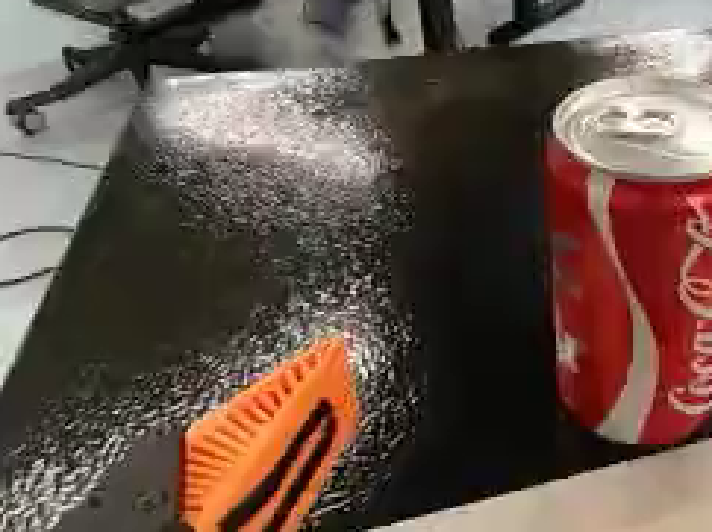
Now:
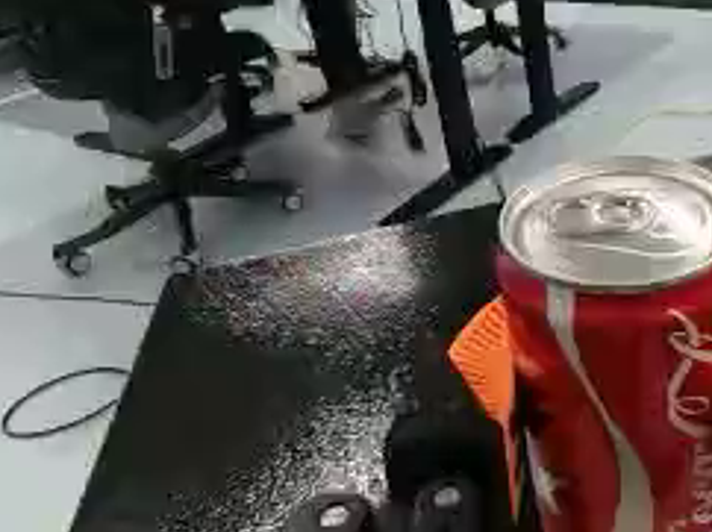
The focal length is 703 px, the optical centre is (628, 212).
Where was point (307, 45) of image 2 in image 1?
out of view
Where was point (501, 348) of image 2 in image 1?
moved
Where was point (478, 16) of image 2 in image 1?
out of view
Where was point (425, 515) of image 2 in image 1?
on the gripper
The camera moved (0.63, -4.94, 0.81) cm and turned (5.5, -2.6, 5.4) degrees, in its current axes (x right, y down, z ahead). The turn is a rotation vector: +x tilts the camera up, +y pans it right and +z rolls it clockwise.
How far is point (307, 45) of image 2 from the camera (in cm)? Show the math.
Same point in image 1: out of view, so can't triangulate
Depth ≈ 379.1 cm
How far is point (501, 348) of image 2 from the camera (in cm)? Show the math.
Same point in image 1: it moved, so can't triangulate
Depth ≈ 17.2 cm
